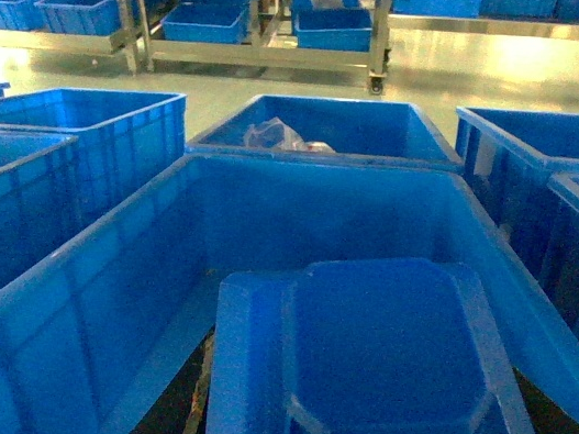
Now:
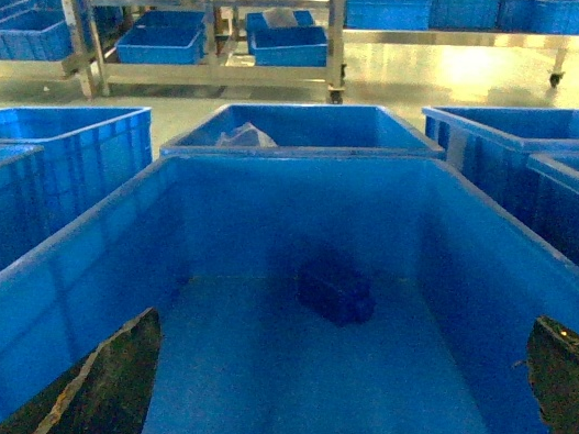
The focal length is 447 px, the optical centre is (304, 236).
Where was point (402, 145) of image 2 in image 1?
[425, 153]
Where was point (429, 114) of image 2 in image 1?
[462, 116]
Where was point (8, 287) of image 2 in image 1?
[25, 292]
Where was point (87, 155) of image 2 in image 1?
[120, 143]
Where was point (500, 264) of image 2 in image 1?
[492, 295]
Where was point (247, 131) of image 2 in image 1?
[275, 125]
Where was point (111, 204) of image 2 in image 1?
[129, 208]
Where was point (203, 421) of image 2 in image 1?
hidden
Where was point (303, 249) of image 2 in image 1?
[316, 252]
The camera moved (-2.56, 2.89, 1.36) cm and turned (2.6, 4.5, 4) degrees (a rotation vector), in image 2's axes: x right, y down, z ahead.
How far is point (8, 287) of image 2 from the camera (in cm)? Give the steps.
Match in image 1: (25, 292)
Lens distortion: small
With the camera's turn undone = (25, 292) rotated by (-2.6, -4.5, -4) degrees = (-23, 338)
Disparity in y = 338 - 287 = 51 px
Pixels from centre = 338 - 236 = 102 px
Depth = (focal length * move down - pixels from centre * move ahead) / disparity = (447 * 2.89 - 102 * 1.36) / 51 = (1291.83 - 138.72) / 51 = 1153.11 / 51 = 22.6 cm
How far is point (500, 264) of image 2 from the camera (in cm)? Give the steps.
Match in image 1: (492, 295)
Lens distortion: small
With the camera's turn undone = (492, 295) rotated by (-2.6, -4.5, -4) degrees = (457, 302)
Disparity in x = 457 - 500 = -43 px
Pixels from centre = 457 - 304 = 153 px
Depth = (focal length * move right - pixels from centre * move ahead) / disparity = (447 * (-2.56) - 153 * 1.36) / (-43) = (-1144.32 - 208.08) / (-43) = -1352.4 / (-43) = 31.5 cm
